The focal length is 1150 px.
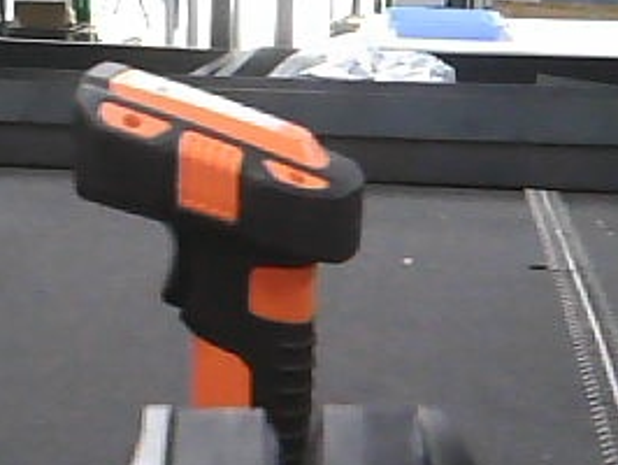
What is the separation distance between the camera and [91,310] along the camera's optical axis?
682 millimetres

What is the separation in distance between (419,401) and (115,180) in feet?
0.846

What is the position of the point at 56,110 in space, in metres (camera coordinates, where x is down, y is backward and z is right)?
(-0.107, -1.005, -0.222)

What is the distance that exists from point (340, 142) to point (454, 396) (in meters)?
0.437

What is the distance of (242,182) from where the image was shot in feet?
1.219

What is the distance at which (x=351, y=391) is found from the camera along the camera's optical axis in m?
0.589

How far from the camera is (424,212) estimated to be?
2.950 feet

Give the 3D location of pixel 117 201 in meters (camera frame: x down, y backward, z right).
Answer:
(-0.010, -0.372, -0.062)

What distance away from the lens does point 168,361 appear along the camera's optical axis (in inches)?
24.18

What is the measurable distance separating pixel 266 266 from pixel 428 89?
625 mm

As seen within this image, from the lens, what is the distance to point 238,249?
0.389 metres

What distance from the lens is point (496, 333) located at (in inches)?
26.14

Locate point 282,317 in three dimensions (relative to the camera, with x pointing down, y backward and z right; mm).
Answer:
(30, -402, -9)

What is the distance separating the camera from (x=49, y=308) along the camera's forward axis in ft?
2.247

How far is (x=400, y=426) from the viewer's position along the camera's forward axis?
0.358ft
